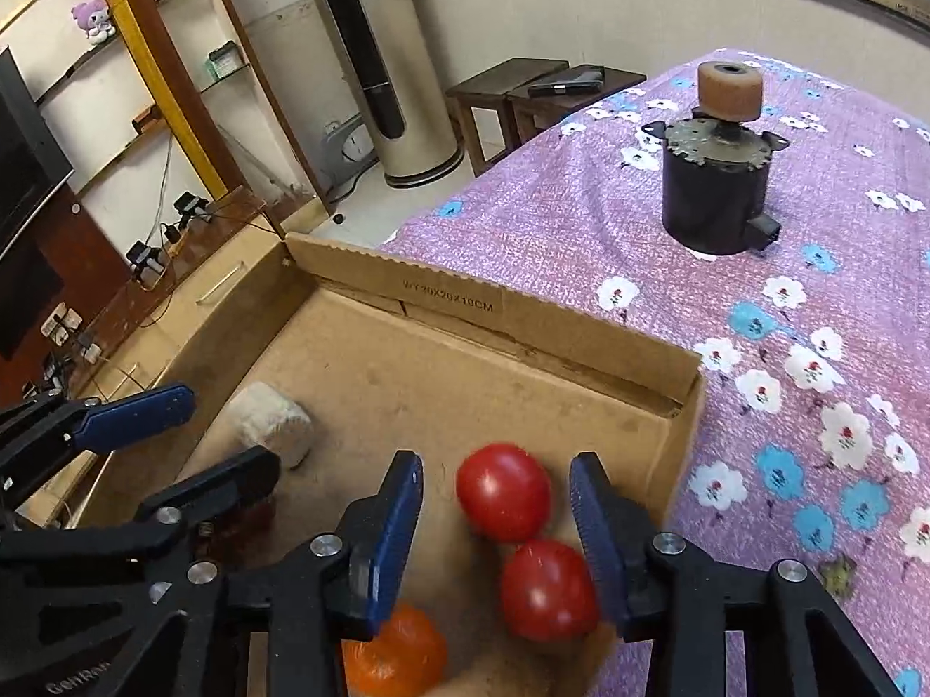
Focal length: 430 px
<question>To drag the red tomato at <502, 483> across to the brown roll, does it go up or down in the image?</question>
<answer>up</answer>
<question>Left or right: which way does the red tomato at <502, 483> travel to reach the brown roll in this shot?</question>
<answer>right</answer>
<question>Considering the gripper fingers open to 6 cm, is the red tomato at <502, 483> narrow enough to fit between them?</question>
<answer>Yes.</answer>
